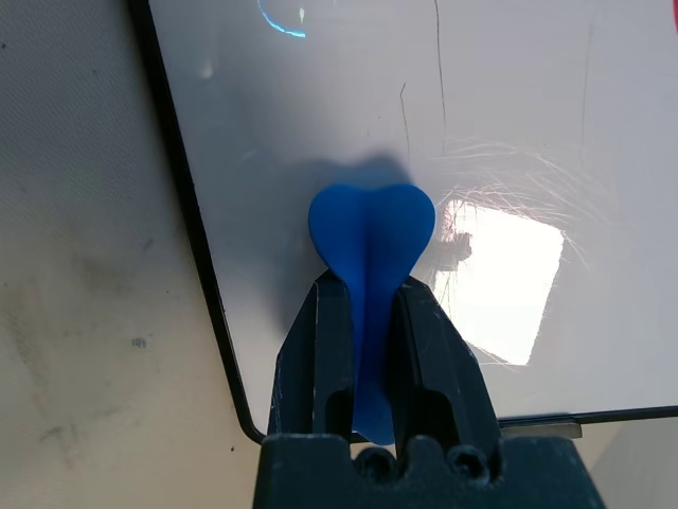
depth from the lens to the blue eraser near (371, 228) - 10.9 centimetres
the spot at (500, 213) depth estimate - 13.7 centimetres
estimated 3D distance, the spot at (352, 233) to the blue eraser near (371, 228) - 0.5 centimetres
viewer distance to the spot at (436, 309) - 9.9 centimetres
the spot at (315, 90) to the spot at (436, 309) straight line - 6.8 centimetres
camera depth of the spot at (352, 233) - 10.9 centimetres
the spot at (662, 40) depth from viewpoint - 11.7 centimetres
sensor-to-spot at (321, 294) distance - 10.1 centimetres
